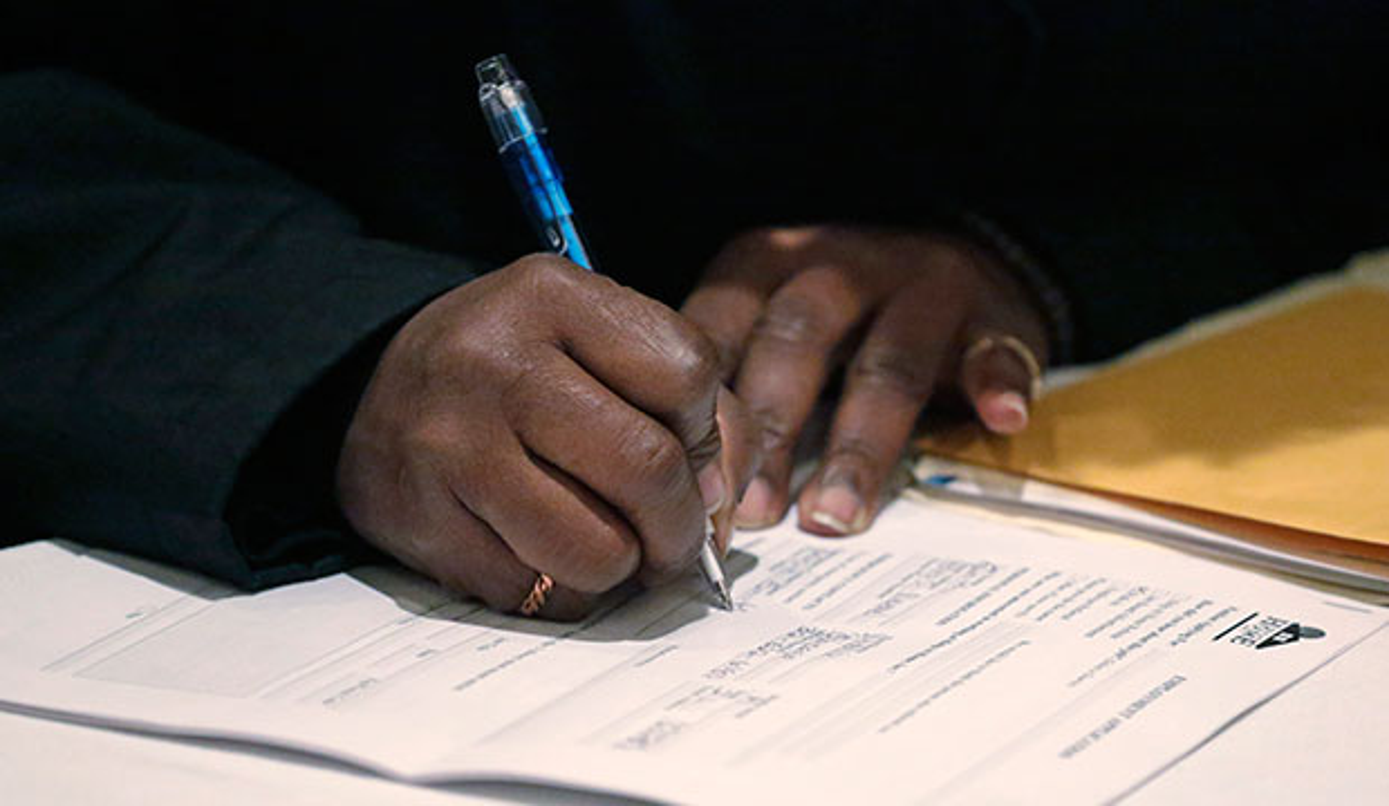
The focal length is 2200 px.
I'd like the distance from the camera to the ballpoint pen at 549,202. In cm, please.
The ballpoint pen at 549,202 sits about 50.3 cm away.
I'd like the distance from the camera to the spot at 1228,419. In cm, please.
The spot at 1228,419 sits about 55.5 cm away.
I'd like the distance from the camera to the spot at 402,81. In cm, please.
The spot at 402,81 sits about 61.3 cm away.
